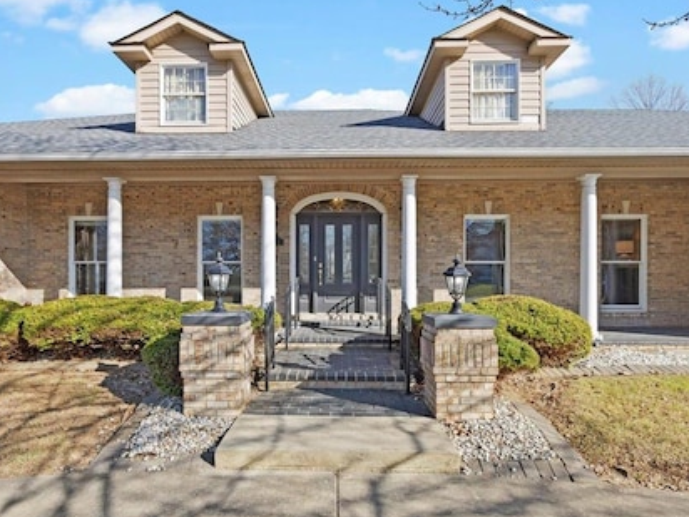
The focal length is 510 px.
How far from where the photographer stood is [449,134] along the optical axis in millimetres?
9728

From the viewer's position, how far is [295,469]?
152 inches

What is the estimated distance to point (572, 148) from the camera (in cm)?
833

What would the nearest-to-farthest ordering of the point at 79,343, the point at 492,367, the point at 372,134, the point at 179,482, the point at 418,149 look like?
the point at 179,482 < the point at 492,367 < the point at 79,343 < the point at 418,149 < the point at 372,134

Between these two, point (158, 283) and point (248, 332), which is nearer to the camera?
point (248, 332)

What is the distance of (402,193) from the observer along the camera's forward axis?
9.78 meters

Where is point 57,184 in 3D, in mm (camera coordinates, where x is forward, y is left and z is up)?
(10361, 5923, 1511)

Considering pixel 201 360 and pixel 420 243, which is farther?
pixel 420 243

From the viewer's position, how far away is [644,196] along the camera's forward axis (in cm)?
1049

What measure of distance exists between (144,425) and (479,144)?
686 cm

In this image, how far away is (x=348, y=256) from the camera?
34.0 ft

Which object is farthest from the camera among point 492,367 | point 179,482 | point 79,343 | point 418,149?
point 418,149

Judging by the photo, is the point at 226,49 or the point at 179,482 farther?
the point at 226,49

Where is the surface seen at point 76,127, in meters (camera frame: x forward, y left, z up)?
(10.71, 5.69, 2.75)

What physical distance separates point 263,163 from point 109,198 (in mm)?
2856

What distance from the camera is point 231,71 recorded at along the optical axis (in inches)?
394

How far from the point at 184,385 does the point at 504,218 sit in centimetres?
755

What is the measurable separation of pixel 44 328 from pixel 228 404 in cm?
373

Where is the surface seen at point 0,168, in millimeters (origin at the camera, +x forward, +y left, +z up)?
(8679, 5955, 1558)

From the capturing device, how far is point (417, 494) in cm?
350

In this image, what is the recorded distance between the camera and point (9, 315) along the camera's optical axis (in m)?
7.15

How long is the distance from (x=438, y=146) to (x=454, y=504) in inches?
263

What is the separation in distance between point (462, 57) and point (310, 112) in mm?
4255
